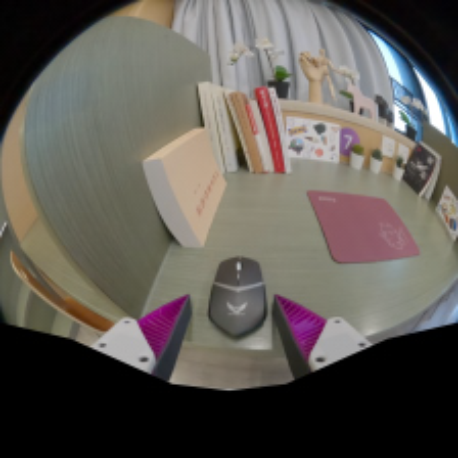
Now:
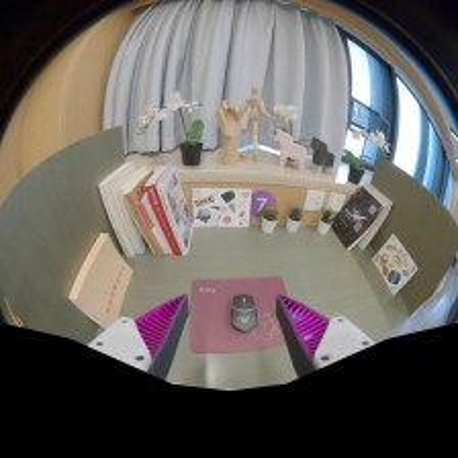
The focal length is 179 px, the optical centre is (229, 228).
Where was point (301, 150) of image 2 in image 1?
[370, 102]
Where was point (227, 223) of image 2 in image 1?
[319, 156]
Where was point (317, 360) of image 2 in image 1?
on the gripper
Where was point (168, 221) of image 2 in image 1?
[277, 127]
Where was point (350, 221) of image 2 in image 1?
[416, 171]
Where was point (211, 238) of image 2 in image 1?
[308, 165]
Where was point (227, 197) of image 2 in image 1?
[319, 129]
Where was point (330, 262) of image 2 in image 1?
[412, 200]
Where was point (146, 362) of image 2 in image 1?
on the gripper
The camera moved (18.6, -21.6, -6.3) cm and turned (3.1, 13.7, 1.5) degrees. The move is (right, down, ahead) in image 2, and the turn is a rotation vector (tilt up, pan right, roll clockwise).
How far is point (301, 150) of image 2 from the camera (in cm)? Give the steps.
Match in image 1: (370, 102)
Lens distortion: too large to triangulate
Depth by eye ~ 61.3 cm
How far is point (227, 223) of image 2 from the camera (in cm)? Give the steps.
Match in image 1: (319, 156)
Lens distortion: too large to triangulate
Depth by eye ~ 69.3 cm
